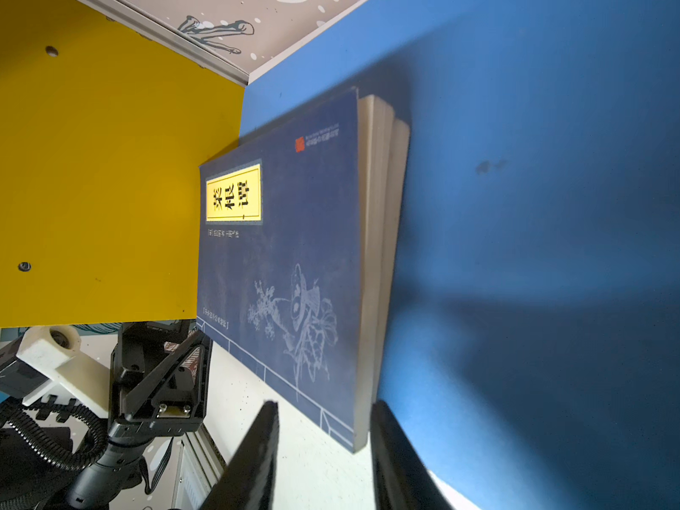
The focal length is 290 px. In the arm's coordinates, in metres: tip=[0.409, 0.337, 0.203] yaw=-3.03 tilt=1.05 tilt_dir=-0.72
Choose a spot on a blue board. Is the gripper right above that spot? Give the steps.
Blue board: pixel (536, 221)
Spot straight below the gripper: (374, 399)
Offset right in the picture ≈ 0.058 m
Offset up in the picture ≈ 0.056 m
Picture right, in the arm's axes = (cos(yaw), sin(yaw)) = (cos(-3.03), sin(-3.03)) = (-0.994, -0.111)
Picture up, in the arm's axes = (-sin(yaw), cos(yaw)) = (0.111, -0.994)
Move = offset right × picture right + offset up × picture up = 0.058 × (-0.994, -0.111) + 0.056 × (0.111, -0.994) = (-0.051, -0.062) m
New position = tip + move = (0.409, 0.337) + (-0.051, -0.062) = (0.358, 0.275) m
Length of the move = √((-0.051)² + (-0.062)²) = 0.080 m
Lined up (within 0.02 m)? 0.080 ≥ 0.02, so no
